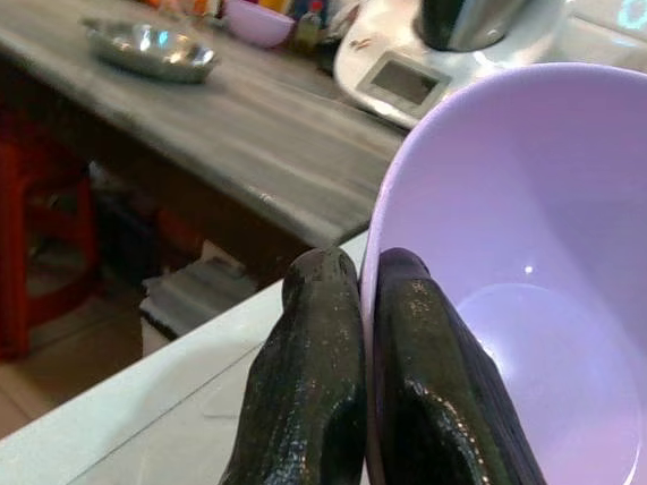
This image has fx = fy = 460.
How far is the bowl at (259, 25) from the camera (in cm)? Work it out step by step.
Physical span ≈ 13.8 cm
Opposite edges: (226, 13), (287, 36)
Apparent span = √((287 - 226)² + (36 - 13)²) = 65 px
Distance = focal length · physical span / apparent span = 460 · 13.8 / 65 = 97.7 cm
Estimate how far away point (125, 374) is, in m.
0.174
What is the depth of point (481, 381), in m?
0.061
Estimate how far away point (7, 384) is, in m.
0.916
